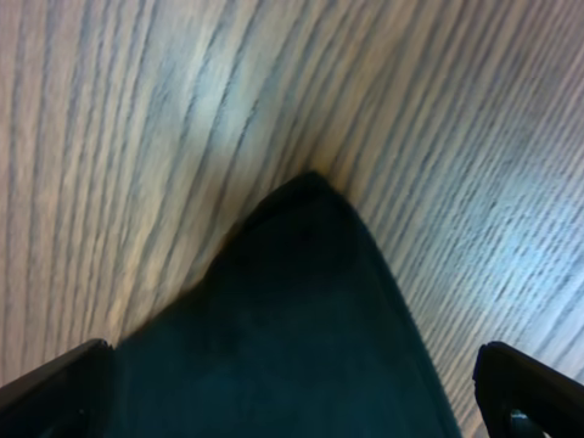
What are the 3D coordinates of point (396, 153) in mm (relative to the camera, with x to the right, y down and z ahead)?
(36, -23, 138)

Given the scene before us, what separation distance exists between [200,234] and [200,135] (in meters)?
0.038

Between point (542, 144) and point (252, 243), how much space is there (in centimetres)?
10.8

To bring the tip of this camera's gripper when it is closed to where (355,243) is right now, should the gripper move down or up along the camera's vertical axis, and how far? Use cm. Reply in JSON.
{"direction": "up", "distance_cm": 2.5}

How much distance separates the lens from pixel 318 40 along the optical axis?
12.8cm

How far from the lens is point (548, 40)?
0.122 meters

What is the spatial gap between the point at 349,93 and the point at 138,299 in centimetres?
11.8

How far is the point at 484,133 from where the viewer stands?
0.133 m

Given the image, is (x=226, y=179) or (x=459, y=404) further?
(x=459, y=404)

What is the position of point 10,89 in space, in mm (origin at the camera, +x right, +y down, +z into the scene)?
(-101, -46, 141)

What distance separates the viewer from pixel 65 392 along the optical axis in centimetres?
7.5

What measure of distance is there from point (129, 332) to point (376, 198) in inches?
4.69

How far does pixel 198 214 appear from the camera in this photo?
151 millimetres

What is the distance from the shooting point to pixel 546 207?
5.48 inches

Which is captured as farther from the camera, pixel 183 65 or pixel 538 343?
pixel 538 343

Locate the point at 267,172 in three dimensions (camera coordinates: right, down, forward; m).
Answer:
(-0.009, -0.017, 0.143)

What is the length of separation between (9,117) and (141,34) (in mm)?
60

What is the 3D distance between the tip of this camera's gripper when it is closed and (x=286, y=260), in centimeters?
6.1

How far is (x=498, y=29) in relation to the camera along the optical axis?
12.2cm

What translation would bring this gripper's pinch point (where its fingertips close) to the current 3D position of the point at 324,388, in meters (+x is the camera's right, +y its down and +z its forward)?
(0.014, 0.040, 0.077)

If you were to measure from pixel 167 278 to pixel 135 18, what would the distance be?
9.5 centimetres

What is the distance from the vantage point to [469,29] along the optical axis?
123 millimetres

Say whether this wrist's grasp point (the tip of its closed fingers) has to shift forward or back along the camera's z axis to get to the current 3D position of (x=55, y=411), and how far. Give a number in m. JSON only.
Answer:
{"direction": "back", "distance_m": 0.022}

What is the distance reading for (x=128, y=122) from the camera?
14.1 centimetres

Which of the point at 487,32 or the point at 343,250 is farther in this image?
the point at 343,250
